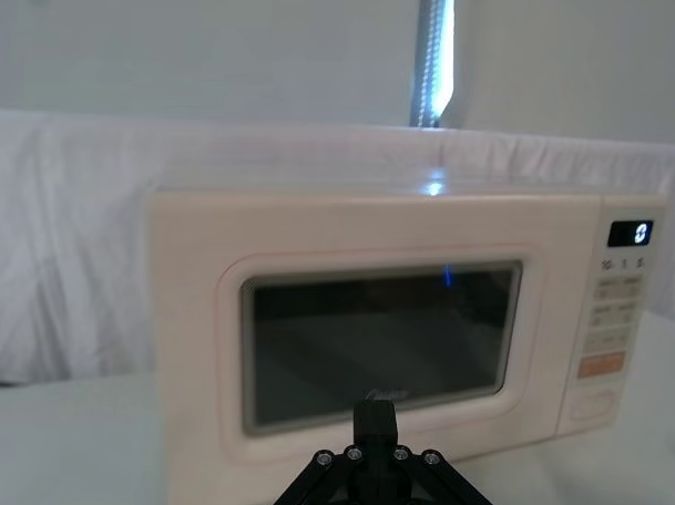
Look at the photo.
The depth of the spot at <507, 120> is 0.954 metres.
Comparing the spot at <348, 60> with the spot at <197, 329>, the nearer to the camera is the spot at <197, 329>.
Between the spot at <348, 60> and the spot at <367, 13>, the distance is 0.091 metres.
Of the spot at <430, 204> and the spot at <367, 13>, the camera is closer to the spot at <430, 204>.
